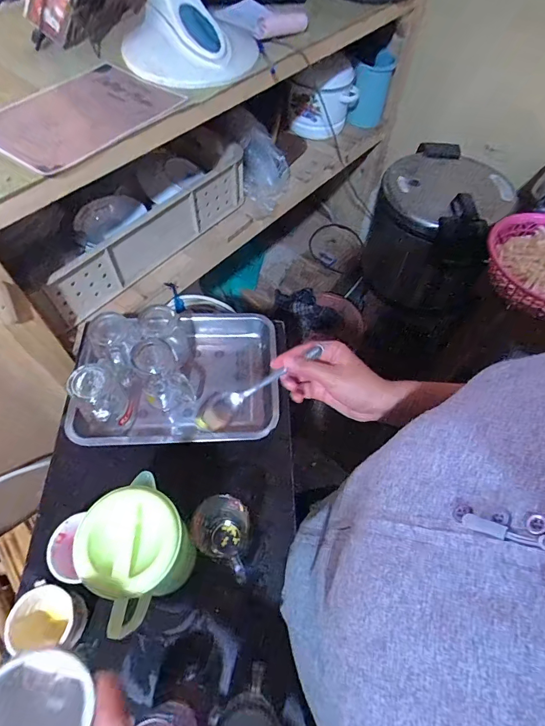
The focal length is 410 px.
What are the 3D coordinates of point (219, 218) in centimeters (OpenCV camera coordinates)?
(-13.2, -36.4, 102.6)

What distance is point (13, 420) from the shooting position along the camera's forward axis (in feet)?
2.731

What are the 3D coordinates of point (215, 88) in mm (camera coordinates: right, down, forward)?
(-105, -504, 744)

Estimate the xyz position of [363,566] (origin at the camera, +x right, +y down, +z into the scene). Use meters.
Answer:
(0.062, 0.139, 0.279)

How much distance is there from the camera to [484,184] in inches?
46.26

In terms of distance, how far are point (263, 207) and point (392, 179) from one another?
1.550 feet

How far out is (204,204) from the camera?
0.980 meters

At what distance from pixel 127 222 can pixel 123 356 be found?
1.372 feet

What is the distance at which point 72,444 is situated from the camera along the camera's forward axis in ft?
2.166

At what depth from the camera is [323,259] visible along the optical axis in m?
1.735

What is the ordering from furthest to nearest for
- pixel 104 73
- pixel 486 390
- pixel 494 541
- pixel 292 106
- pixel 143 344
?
pixel 292 106 > pixel 104 73 > pixel 143 344 > pixel 486 390 > pixel 494 541

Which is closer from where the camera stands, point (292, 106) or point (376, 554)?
point (376, 554)

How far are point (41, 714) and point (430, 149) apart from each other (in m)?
1.509

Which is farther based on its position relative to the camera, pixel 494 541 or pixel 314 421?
pixel 314 421

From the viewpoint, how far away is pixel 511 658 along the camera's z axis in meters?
0.186

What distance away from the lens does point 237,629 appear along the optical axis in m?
0.574

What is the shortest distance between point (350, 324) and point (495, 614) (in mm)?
1247

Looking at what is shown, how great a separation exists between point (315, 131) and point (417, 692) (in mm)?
1356

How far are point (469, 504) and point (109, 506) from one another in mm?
367

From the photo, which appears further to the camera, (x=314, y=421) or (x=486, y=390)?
(x=314, y=421)

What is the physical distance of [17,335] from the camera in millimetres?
701

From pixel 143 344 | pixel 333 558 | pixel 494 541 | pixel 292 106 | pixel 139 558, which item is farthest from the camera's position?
pixel 292 106

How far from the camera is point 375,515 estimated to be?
30.0 cm
